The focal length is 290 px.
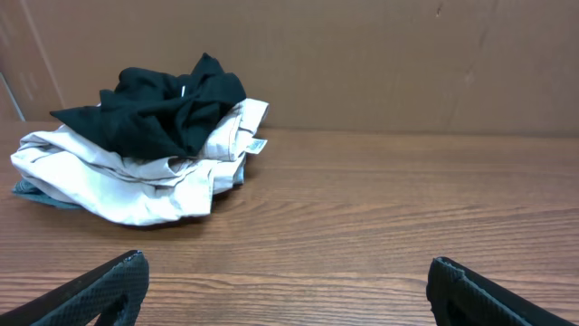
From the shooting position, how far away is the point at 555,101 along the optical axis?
615mm

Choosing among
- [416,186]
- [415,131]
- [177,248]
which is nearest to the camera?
[177,248]

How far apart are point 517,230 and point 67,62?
788 millimetres

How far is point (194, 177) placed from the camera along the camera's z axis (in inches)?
13.52

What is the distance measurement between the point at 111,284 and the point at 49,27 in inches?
25.43

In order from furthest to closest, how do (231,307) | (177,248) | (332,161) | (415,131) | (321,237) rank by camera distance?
(415,131)
(332,161)
(321,237)
(177,248)
(231,307)

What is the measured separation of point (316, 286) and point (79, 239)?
27.0cm

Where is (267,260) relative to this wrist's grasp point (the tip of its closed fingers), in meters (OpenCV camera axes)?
(-0.024, 0.070, 0.221)

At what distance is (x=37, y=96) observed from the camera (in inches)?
23.28

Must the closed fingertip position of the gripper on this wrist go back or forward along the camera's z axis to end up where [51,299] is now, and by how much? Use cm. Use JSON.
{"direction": "back", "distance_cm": 3.4}

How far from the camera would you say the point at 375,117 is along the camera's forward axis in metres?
0.62

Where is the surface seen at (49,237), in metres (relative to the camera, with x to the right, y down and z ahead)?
(-0.273, 0.084, 0.329)

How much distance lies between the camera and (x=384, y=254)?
0.33 m

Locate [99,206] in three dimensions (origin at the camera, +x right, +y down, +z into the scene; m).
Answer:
(-0.206, 0.046, 0.315)

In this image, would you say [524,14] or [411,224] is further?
[524,14]

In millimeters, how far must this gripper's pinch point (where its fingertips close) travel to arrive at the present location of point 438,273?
47

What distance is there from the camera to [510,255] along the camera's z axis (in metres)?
0.34

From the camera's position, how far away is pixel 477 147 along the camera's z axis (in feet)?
1.94

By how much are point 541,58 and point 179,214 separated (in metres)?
0.70

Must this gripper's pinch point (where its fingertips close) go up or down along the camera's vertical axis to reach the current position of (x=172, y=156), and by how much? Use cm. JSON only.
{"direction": "up", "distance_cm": 4.2}

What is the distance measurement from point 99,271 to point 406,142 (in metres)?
0.60

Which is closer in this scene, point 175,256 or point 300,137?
point 175,256

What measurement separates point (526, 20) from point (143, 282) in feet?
2.30

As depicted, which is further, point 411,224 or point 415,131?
point 415,131

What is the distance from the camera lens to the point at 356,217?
0.39 metres

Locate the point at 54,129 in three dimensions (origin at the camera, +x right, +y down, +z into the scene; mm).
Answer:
(-471, -69, 582)

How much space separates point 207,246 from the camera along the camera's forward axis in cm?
32.9
